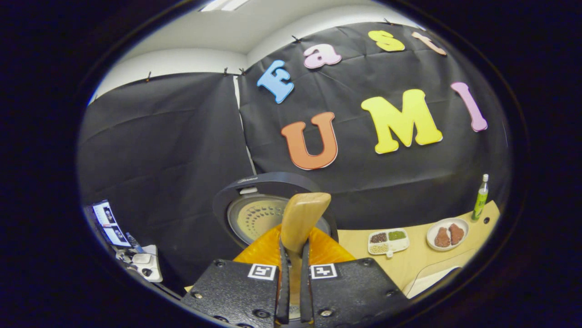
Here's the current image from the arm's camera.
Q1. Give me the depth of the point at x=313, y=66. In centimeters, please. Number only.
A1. 65.1

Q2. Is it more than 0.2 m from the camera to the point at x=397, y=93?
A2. Yes

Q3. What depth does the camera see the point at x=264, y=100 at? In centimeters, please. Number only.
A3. 86.1

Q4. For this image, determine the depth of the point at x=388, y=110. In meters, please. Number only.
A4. 0.521

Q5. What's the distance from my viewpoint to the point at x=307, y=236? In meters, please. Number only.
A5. 0.099

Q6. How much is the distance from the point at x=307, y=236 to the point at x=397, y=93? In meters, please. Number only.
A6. 0.771

